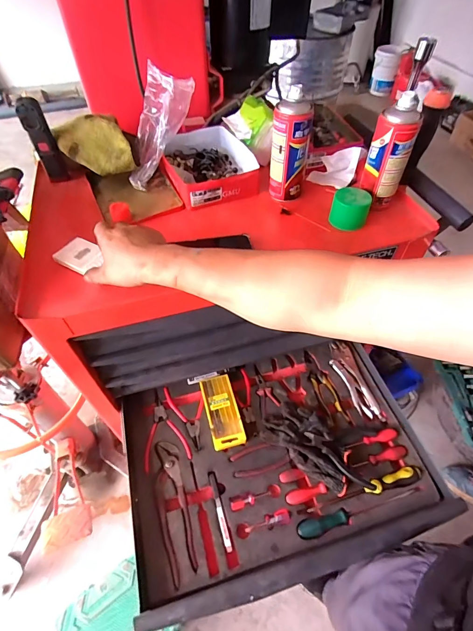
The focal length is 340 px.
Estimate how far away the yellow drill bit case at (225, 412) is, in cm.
73.9
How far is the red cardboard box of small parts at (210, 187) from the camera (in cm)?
69.0
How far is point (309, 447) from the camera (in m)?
0.676
